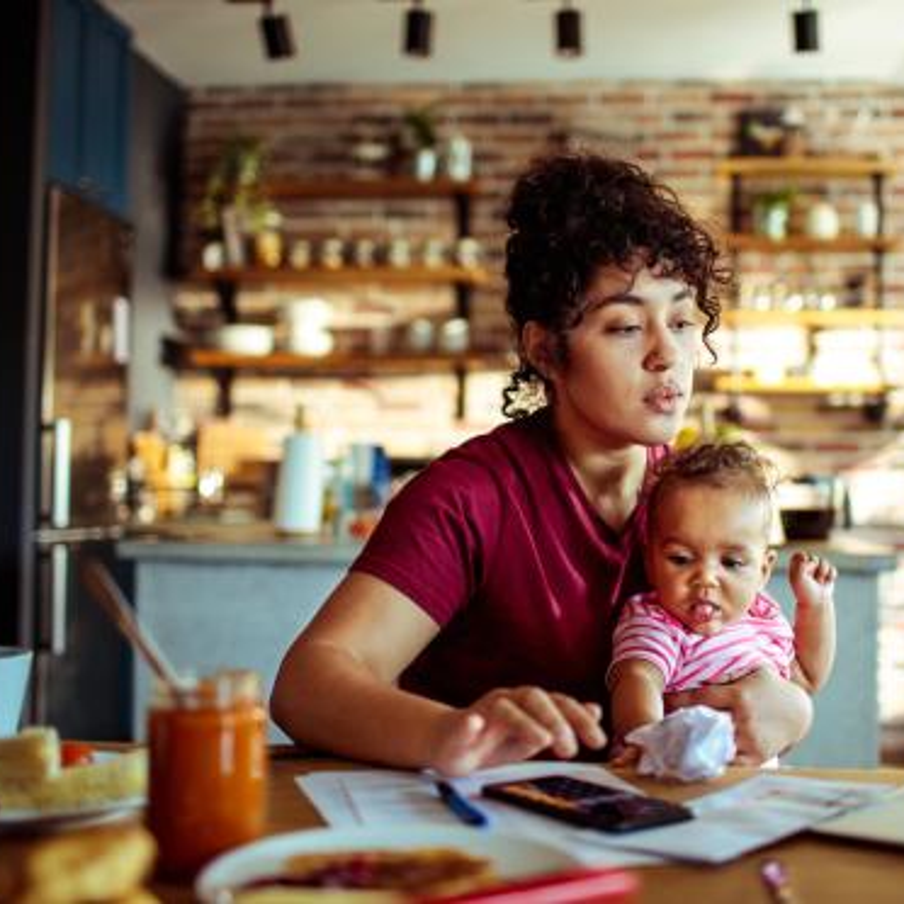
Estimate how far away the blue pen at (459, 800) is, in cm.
103.4
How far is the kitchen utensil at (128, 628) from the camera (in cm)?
92.4
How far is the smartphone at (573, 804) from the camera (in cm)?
105.0
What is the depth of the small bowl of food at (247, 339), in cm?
558.2
